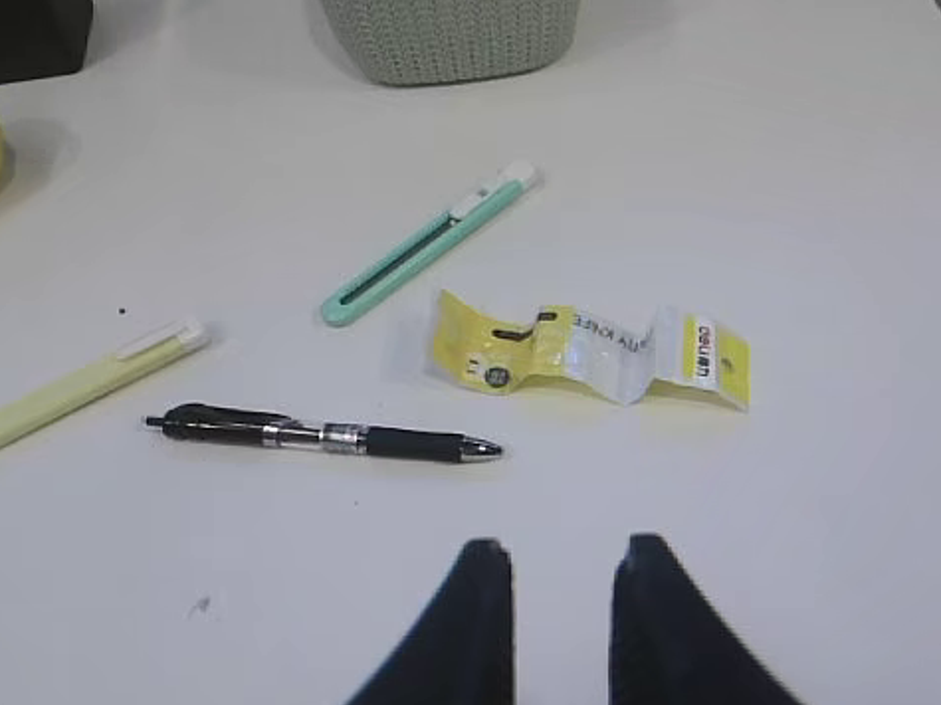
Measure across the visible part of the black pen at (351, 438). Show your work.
Physical size ~ 14.6 cm
Edge pixels: (147, 417), (502, 454)
Size in the image = sqrt((502 - 147)**2 + (454 - 417)**2) = 357 px
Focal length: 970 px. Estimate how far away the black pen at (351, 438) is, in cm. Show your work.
Depth = focal length * physical size / size in the image = 970 * 14.6 / 357 = 39.7 cm
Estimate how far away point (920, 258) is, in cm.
43.9
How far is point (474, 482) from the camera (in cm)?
38.0
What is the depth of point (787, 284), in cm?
43.4
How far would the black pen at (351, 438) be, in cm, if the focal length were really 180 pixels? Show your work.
Depth = focal length * physical size / size in the image = 180 * 14.6 / 357 = 7.4 cm
